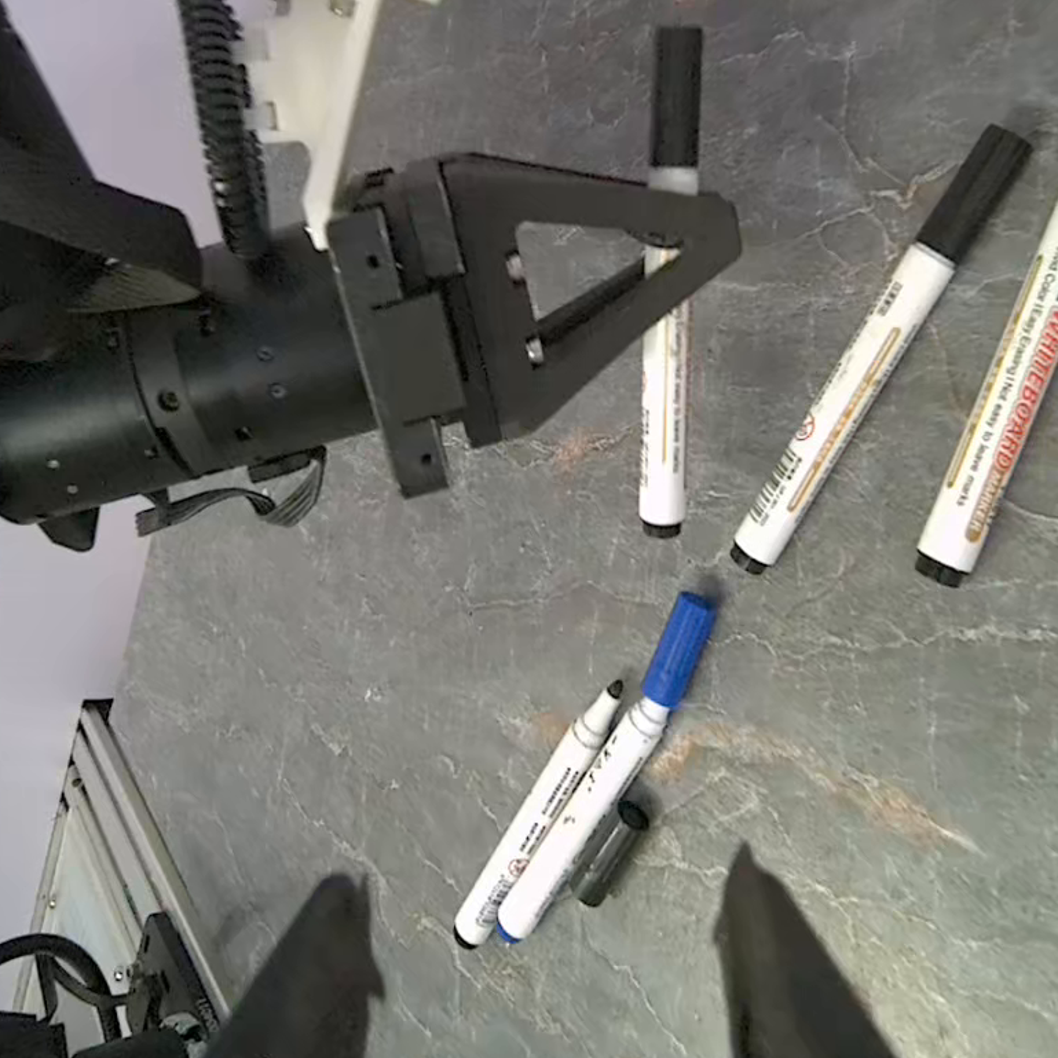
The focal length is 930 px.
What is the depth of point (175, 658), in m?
0.630
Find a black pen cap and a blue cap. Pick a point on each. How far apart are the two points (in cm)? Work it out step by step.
Black pen cap: pixel (984, 176), depth ~ 24.7 cm
Blue cap: pixel (689, 623), depth ~ 29.6 cm
Gap in the image plane ~ 14.2 cm
Depth gap = 29.6 - 24.7 = 4.9 cm
Total distance = sqrt(gap in the image plane**2 + depth gap**2) = sqrt(14.2**2 + 4.9**2) = 15.0 cm
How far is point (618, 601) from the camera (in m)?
0.336
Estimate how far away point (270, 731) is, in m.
0.515
